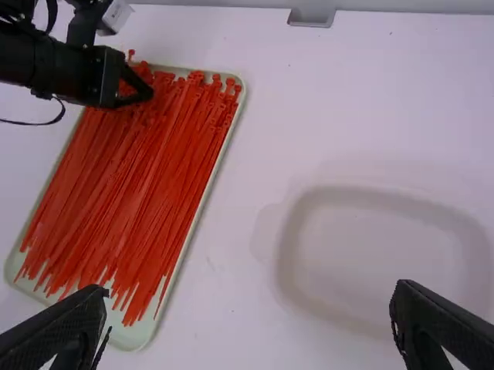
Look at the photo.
Would the hand remain short of the dish at <370, 193> following a 20 inches forward move along its axis? Answer: no
You're trying to reach the dish at <370, 193>. Move left or right? Answer: Going by the photo, right.
